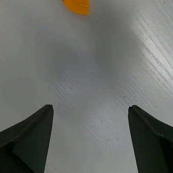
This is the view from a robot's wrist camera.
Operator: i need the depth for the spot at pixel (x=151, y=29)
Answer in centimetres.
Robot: 20.3 cm
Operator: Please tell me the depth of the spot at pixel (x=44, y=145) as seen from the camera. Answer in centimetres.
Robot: 12.5 cm
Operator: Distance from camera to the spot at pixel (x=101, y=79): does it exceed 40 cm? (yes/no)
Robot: no
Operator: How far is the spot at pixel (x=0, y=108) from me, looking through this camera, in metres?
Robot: 0.265 m
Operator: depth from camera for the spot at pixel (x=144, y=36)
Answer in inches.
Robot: 8.1 in
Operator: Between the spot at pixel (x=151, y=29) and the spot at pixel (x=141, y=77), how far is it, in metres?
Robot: 0.055 m
